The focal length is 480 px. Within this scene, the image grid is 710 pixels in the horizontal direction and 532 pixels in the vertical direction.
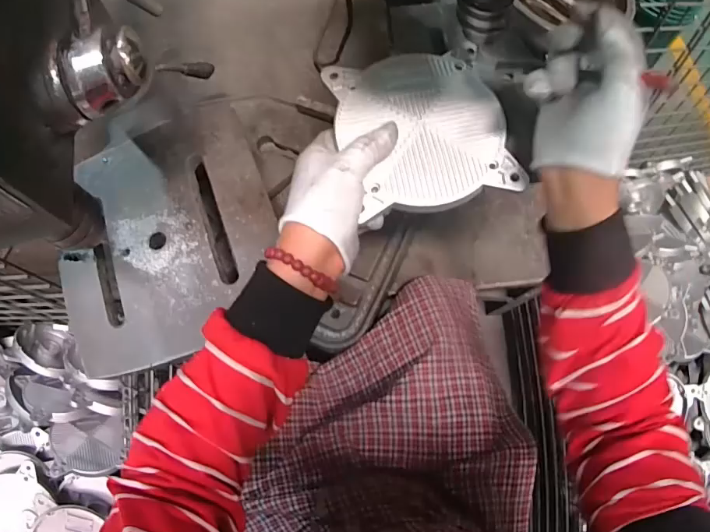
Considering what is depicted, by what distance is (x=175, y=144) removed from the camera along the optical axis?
491mm

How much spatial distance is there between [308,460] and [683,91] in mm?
851

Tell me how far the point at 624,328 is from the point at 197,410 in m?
0.310

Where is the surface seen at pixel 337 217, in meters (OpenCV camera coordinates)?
(-0.012, -0.034, 0.332)

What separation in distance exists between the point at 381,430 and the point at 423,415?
5.4 centimetres

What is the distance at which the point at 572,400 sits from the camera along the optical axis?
1.147ft

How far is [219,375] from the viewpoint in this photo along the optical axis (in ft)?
1.064

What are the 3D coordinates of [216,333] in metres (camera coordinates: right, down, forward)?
(-0.096, 0.050, 0.329)

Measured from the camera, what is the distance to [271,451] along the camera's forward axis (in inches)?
21.59

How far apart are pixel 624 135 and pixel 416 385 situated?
0.380 m

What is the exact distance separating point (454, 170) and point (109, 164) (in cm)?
38.7

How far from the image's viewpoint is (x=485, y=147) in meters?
0.364

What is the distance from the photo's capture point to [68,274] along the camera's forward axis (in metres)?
0.462

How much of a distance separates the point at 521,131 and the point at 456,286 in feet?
1.067

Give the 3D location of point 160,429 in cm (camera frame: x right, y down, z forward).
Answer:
(-13.7, 12.4, 31.5)

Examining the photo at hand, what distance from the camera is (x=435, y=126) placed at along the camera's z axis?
1.213ft

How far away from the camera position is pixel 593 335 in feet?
1.032

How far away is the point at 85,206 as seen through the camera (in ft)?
1.158
